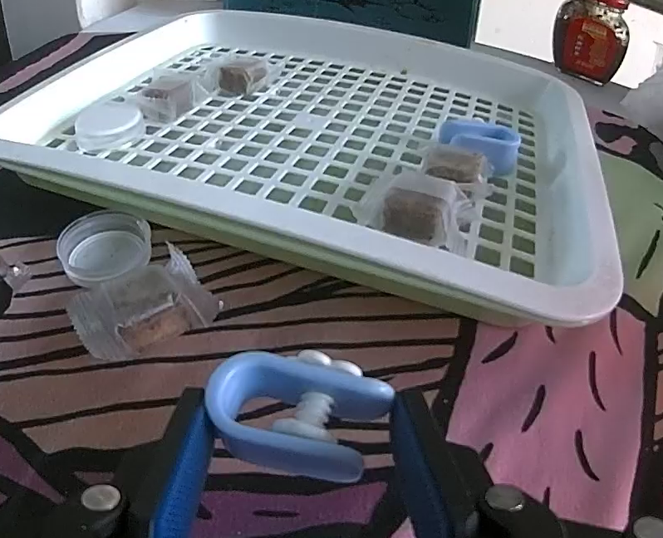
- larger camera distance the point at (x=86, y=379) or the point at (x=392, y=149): the point at (x=392, y=149)
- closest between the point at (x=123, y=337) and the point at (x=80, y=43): the point at (x=123, y=337)
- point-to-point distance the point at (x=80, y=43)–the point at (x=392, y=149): 33.6 centimetres
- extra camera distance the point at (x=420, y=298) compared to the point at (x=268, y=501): 5.7 centimetres
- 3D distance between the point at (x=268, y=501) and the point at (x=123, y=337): 7.0 centimetres
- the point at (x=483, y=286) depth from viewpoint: 15.8 centimetres
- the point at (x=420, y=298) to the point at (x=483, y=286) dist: 3.8 centimetres
